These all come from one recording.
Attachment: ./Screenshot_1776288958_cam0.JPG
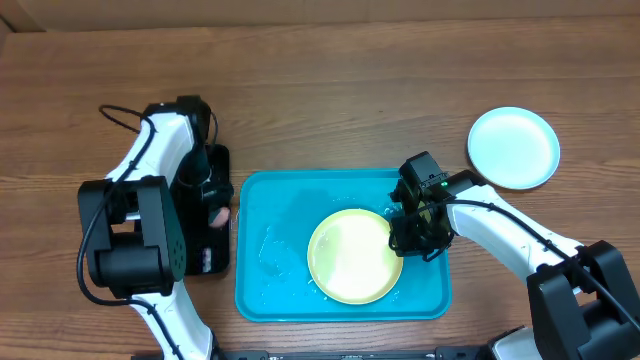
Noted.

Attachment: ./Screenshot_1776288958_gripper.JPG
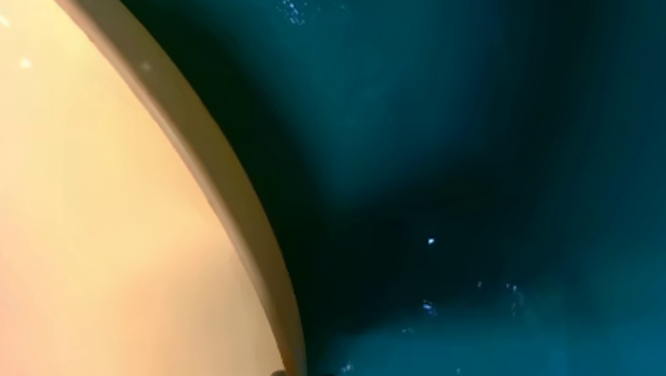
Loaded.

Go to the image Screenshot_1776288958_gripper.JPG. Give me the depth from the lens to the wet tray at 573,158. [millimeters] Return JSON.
{"answer_mm": 84}
